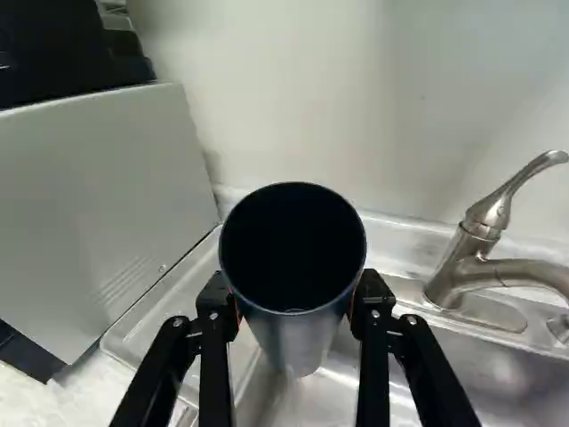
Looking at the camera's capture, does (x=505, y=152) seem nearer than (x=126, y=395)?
No

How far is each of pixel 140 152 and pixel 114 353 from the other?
291mm

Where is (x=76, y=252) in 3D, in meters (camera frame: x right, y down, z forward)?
(-0.270, 0.038, 0.259)

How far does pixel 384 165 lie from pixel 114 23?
1.526 ft

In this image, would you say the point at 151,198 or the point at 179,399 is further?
the point at 151,198

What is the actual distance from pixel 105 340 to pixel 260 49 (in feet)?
1.670

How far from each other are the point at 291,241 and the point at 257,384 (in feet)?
0.846

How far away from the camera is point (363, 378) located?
0.092 meters

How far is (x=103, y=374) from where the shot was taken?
0.952 ft

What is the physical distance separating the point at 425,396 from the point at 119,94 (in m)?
0.414

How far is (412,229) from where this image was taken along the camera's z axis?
1.336 ft

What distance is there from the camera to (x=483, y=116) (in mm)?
298

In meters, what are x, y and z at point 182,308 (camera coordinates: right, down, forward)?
(-0.196, 0.153, 0.377)

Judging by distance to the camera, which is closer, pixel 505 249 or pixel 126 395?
pixel 126 395

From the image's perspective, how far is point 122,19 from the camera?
0.297 metres

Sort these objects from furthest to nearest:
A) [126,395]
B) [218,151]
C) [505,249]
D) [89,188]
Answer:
1. [218,151]
2. [505,249]
3. [89,188]
4. [126,395]

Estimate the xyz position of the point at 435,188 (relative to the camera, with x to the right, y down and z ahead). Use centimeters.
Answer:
(25.2, -6.0, 37.5)

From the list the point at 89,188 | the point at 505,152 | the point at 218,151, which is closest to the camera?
the point at 89,188

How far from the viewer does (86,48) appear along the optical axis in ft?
0.822

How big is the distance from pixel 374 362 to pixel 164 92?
42.6 centimetres

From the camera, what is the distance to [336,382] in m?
0.358

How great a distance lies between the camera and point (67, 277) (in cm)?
25.5

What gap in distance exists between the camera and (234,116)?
43.1 centimetres
